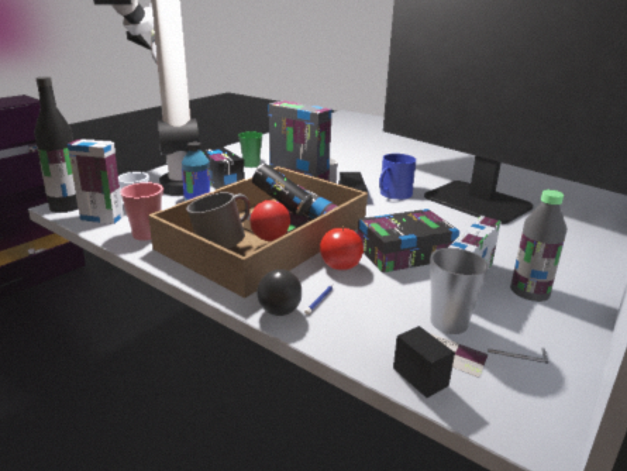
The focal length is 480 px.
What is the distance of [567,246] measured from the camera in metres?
1.030

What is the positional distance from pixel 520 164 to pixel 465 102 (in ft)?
0.637

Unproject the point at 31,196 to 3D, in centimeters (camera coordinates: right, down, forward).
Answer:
(-139.4, -19.4, 233.6)

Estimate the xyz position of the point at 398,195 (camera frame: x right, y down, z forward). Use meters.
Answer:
(0.211, -0.103, 1.218)

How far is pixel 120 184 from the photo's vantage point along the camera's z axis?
1.077 metres

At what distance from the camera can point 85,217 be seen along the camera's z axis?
1.058 meters

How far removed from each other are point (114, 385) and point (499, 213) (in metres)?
1.480

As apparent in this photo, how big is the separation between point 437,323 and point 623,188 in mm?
522

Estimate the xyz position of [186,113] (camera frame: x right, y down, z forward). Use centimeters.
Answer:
(-31.1, -30.0, 115.9)

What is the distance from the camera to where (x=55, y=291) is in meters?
2.336

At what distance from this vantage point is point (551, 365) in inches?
27.85

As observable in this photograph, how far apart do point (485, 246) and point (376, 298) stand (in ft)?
0.694

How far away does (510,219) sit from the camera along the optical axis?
3.673 feet

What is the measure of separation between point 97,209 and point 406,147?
3.323 ft

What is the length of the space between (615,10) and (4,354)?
2260mm

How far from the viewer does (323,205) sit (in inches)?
40.42

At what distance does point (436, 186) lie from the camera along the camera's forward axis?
131.2cm

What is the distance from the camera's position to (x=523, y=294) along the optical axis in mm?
850
